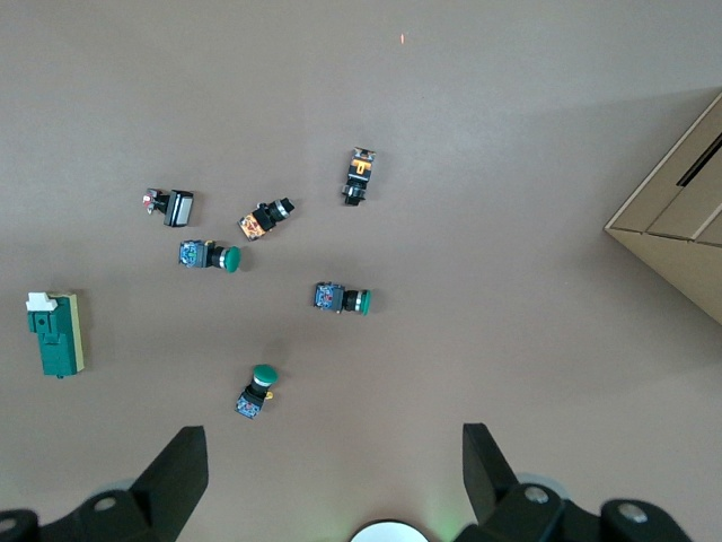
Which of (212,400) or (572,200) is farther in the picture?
(212,400)

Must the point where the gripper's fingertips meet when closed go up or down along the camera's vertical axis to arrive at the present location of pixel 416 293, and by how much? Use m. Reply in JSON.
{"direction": "up", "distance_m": 0.030}

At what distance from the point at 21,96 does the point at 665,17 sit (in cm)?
87.4

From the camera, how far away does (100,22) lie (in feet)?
1.91

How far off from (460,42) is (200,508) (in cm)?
82.3

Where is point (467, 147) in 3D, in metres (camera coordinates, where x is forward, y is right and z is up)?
(0.604, 0.144, 0.174)

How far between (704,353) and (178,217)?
31.55 inches

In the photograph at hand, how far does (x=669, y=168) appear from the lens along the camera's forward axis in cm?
57.4

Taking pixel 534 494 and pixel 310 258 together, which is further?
pixel 310 258

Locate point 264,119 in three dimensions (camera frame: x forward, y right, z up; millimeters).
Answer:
(601, -137, 212)

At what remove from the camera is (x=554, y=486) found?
0.70 metres

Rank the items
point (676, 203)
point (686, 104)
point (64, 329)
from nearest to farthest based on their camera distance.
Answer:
point (676, 203) < point (686, 104) < point (64, 329)

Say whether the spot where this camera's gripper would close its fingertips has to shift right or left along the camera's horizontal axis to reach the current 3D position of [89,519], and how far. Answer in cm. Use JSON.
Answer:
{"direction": "left", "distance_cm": 5.1}

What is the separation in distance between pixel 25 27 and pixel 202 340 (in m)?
0.49

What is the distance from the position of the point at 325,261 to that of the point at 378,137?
7.49 inches

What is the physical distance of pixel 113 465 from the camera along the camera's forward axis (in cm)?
71.2

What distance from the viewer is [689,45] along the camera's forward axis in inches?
22.57

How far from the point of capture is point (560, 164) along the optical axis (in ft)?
1.99

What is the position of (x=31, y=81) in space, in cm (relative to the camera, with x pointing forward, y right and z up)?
(59.8, -45.9, 26.3)

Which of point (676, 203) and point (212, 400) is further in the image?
point (212, 400)

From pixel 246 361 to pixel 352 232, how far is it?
0.26 metres

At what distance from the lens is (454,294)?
645 mm

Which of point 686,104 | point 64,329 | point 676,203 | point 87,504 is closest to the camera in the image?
point 87,504

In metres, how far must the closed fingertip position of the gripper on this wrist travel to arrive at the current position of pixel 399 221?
0.48

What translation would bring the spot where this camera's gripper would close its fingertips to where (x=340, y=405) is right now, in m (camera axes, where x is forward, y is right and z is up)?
(0.519, -0.026, -0.149)

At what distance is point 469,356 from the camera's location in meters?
0.66

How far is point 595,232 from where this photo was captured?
24.54 inches
